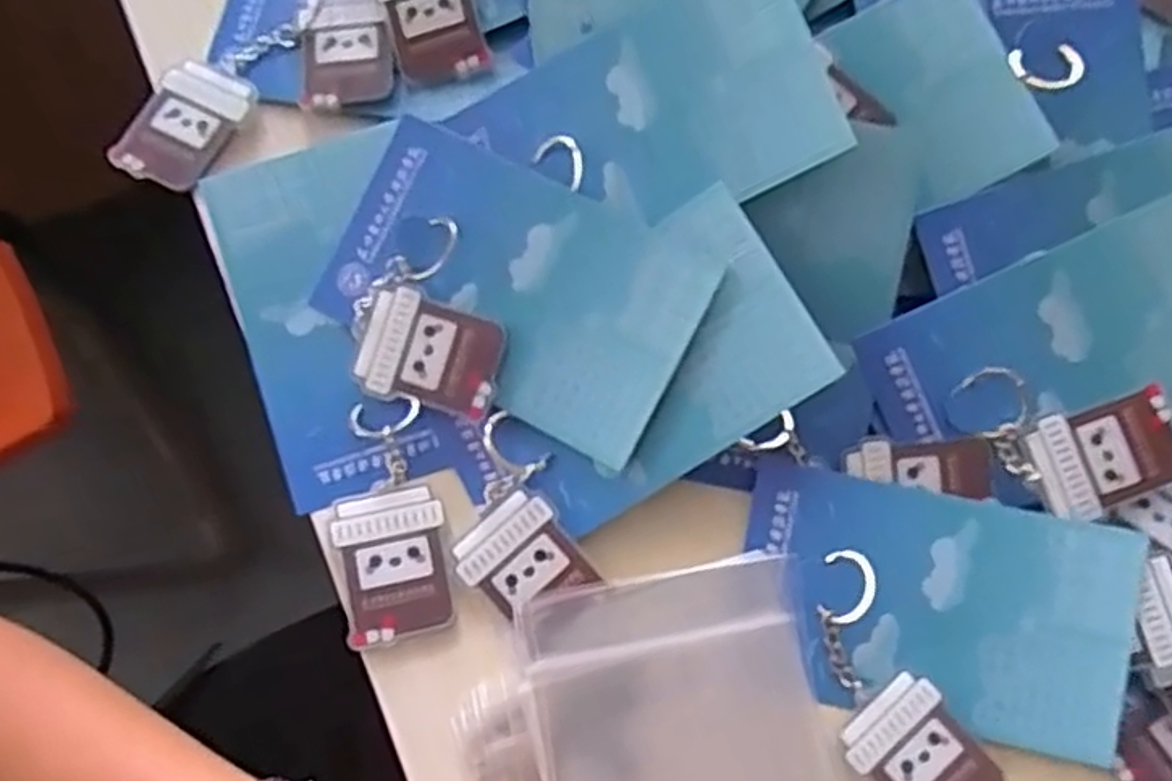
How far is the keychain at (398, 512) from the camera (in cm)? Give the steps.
Endpoints: (360, 405), (409, 638)
True size ≈ 8.3 cm
Size in the image = sqrt((409 - 360)^2 + (638 - 405)^2) = 238 px
Focal length ≈ 980 px
Depth = focal length * true size / size in the image = 980 * 8.3 / 238 = 34.2 cm
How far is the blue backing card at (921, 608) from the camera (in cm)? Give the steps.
Endpoints: (743, 548), (1136, 629)
True size ≈ 13.8 cm
Size in the image = sqrt((1136 - 743)^2 + (629 - 548)^2) = 401 px
Depth = focal length * true size / size in the image = 980 * 13.8 / 401 = 33.7 cm
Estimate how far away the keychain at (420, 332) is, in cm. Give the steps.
Endpoints: (445, 218), (445, 415)
True size ≈ 7.0 cm
Size in the image = 415 - 218 = 197 px
Depth = focal length * true size / size in the image = 980 * 7.0 / 197 = 34.8 cm
